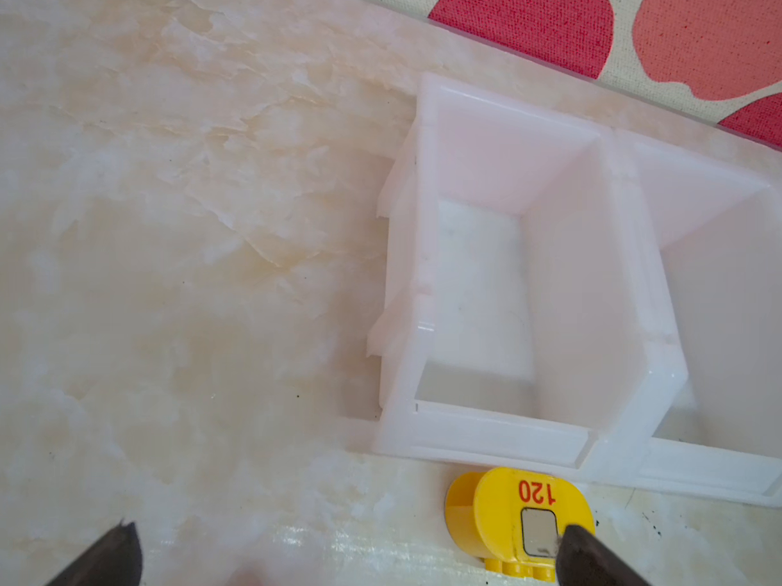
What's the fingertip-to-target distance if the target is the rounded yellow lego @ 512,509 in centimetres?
13.8 cm
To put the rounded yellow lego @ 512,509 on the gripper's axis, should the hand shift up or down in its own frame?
down
